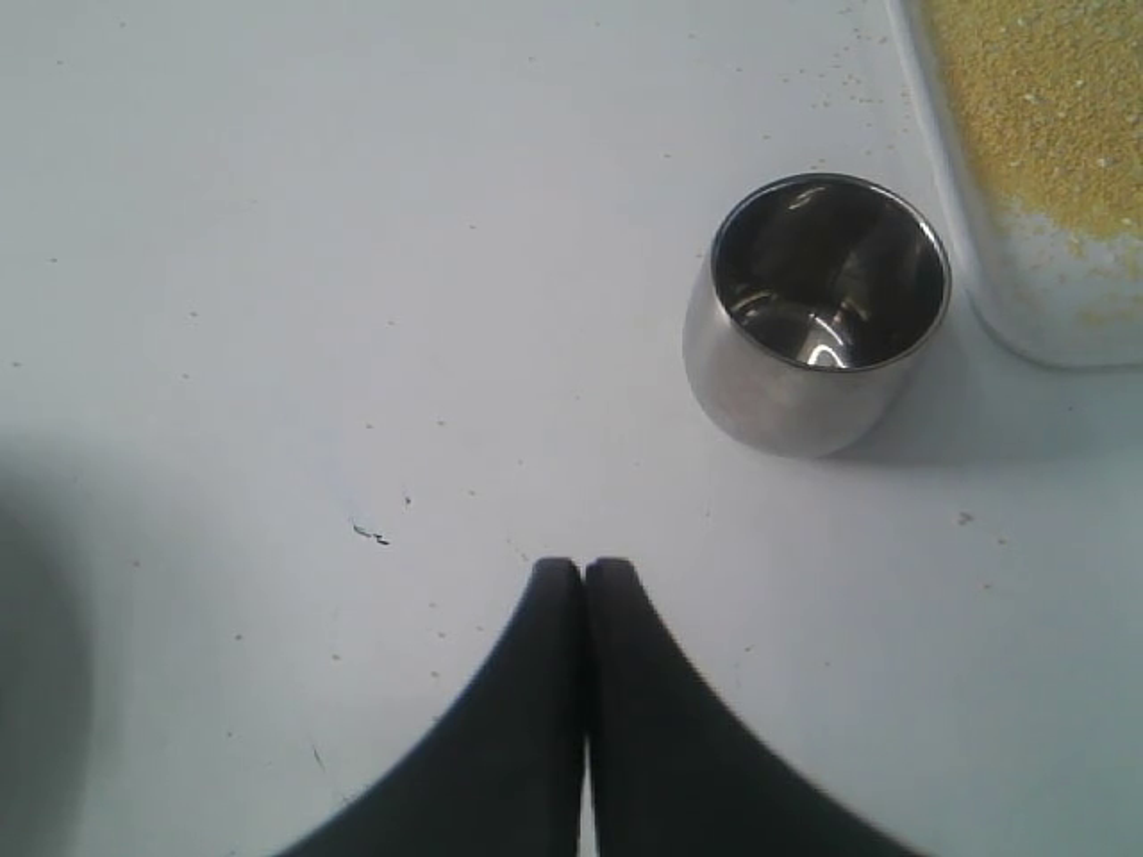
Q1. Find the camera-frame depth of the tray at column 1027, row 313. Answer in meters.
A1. 0.329 m

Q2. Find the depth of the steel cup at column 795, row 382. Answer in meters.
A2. 0.249 m

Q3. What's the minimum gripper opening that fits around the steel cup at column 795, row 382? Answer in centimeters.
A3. 6.5 cm

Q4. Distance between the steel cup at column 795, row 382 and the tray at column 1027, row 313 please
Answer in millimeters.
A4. 135 mm

